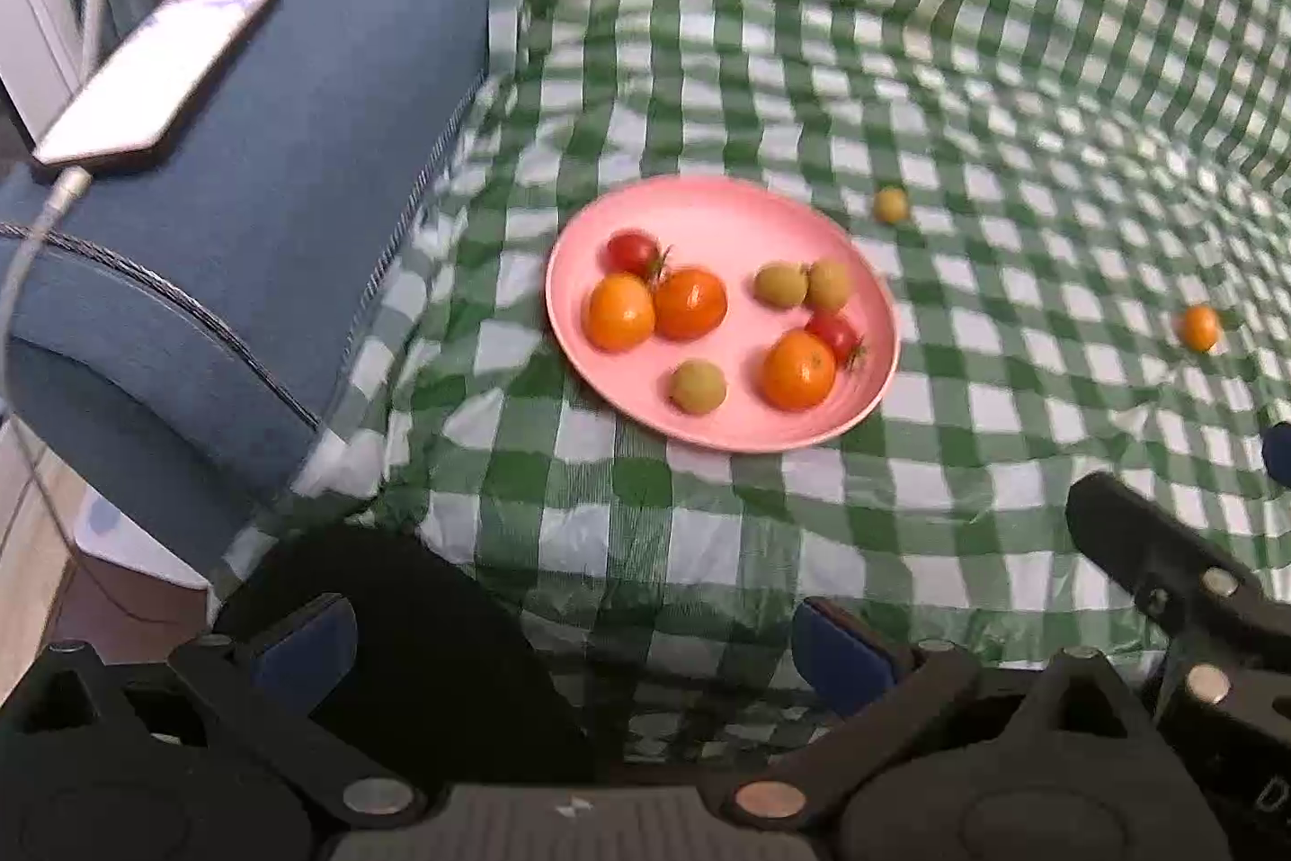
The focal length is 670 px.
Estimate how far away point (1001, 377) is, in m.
0.36
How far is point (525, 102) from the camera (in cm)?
48.5
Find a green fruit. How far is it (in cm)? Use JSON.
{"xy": [697, 384], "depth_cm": 32.9}
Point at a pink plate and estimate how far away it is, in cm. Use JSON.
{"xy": [722, 226], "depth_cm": 40.8}
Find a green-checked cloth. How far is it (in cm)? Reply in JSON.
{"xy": [1062, 39], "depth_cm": 51.4}
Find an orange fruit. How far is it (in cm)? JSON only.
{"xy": [797, 372], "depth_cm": 32.6}
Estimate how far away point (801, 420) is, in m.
0.34
